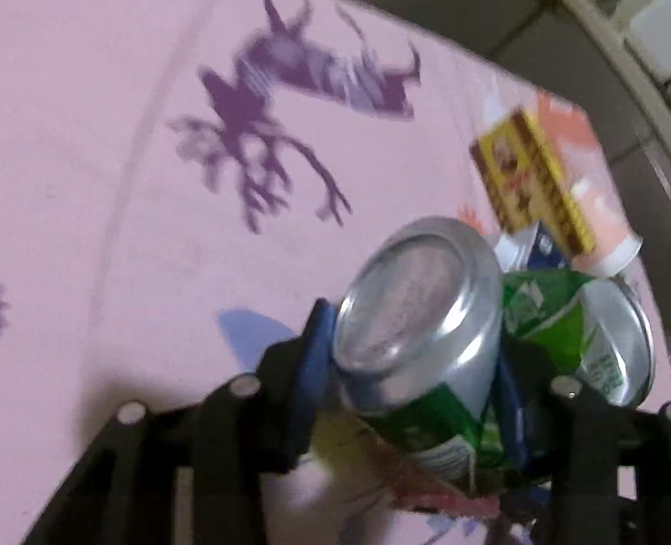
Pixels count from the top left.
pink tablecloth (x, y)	x=78, y=135
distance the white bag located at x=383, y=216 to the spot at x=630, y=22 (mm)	White bag not found
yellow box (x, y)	x=532, y=180
